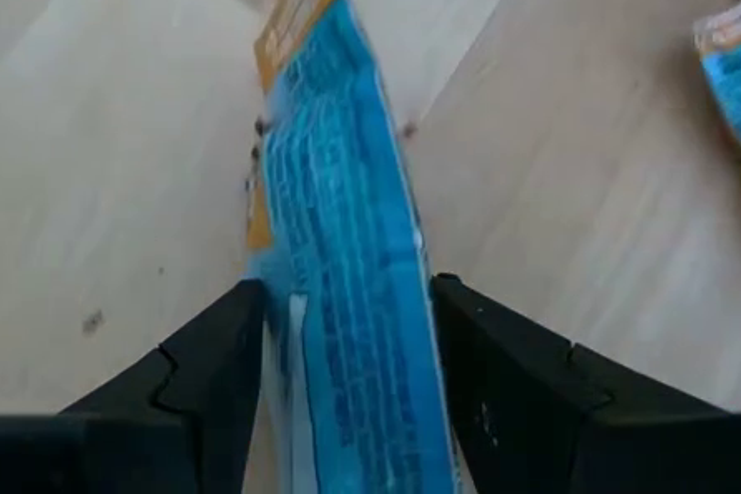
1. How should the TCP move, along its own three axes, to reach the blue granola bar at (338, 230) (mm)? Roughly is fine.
Left: 2 millimetres, then up: 19 millimetres, then back: 11 millimetres.
